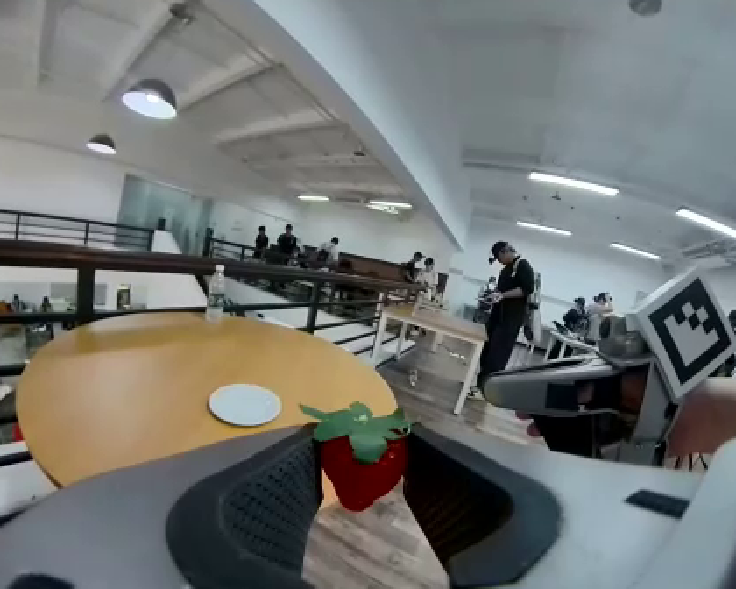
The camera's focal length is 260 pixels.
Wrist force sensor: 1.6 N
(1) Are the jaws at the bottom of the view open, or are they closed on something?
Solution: They are closed around a red strawberry with green leaves.
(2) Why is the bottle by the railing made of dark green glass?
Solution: It isn't dark green; the bottle by the railing is clear.
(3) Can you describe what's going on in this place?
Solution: This is a large indoor space with white walls, ceiling lights and dark railings, where several people are standing or sitting in the background. In the foreground, a gripper holds a strawberry near a round wooden table with a white plate and a bottle on it.
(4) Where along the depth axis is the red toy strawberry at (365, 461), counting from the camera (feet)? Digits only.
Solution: 0.3
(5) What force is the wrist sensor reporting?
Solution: 1.6 N
